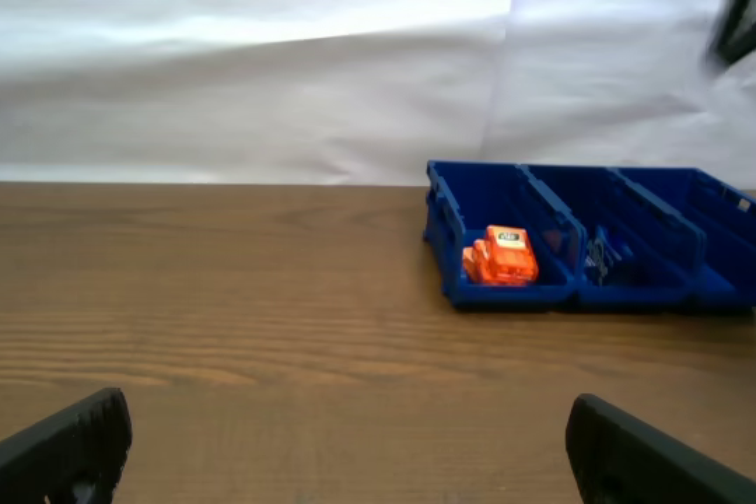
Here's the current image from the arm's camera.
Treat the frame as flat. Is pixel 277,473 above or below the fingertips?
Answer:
Pixel 277,473 appears below the fingertips in the frame.
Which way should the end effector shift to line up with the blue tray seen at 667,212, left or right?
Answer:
For the blue tray seen at 667,212, it's right.
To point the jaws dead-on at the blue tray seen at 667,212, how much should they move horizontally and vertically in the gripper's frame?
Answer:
You'd move 26.6cm right and 6.9cm down.
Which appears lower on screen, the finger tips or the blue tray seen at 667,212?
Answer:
The finger tips are lower in the photo.
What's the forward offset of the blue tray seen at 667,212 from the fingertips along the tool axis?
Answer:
Something like 31.4cm.
